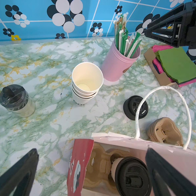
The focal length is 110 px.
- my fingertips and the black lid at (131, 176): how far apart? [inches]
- 9.1 inches.
